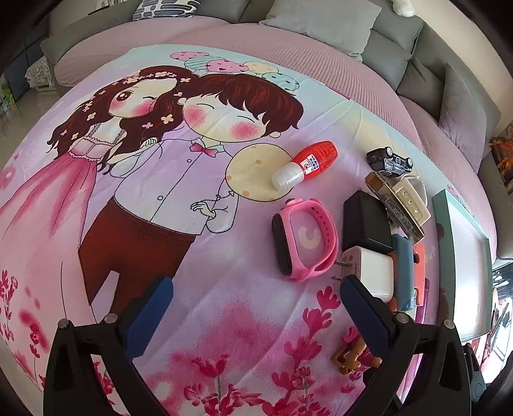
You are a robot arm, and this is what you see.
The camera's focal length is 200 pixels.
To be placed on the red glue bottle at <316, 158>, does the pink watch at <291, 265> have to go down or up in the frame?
up
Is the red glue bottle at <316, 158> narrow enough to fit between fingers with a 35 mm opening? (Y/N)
Y
